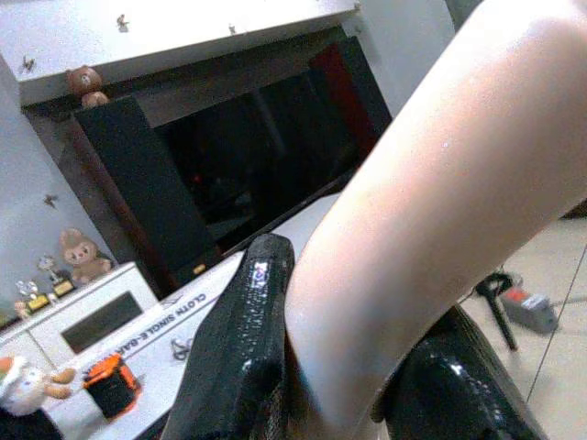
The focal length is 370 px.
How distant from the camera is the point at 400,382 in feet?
0.20

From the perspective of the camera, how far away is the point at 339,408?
6.2 centimetres

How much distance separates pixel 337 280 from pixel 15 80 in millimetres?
1567

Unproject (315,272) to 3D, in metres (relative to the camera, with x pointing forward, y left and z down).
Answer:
(0.063, -0.004, 0.010)

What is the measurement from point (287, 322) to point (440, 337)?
0.03 metres

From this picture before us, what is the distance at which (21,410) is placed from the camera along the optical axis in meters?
0.52

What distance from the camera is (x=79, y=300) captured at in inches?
43.90

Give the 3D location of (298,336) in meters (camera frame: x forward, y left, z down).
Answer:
(0.062, -0.001, 0.021)

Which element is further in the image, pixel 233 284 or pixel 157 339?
pixel 157 339

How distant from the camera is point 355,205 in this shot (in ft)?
0.20

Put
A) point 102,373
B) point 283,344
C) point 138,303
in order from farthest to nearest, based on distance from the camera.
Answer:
1. point 138,303
2. point 102,373
3. point 283,344

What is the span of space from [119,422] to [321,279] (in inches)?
28.08

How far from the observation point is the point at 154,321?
902mm

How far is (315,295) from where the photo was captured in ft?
0.20

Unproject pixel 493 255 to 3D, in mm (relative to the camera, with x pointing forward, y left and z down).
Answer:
(59, -32, 6)

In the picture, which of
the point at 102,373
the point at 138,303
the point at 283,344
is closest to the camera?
the point at 283,344

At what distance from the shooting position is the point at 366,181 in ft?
0.20

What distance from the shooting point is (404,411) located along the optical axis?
0.06 metres

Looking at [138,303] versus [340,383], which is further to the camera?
[138,303]

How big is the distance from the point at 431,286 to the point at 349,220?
1.6 cm
